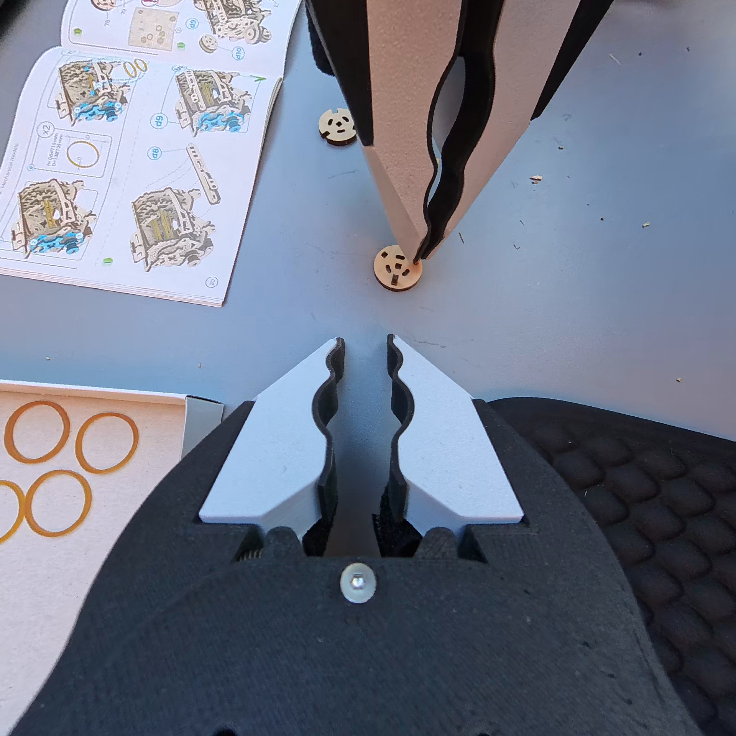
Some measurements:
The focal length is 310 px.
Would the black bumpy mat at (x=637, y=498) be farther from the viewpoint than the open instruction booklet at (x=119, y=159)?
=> no
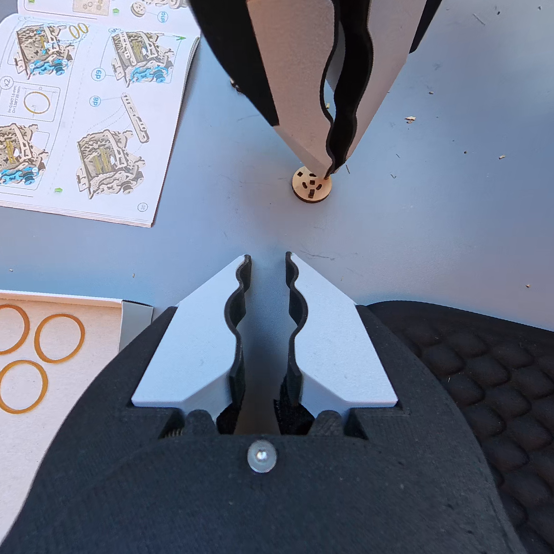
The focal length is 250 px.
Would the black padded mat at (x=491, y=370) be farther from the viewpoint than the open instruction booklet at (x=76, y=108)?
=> no
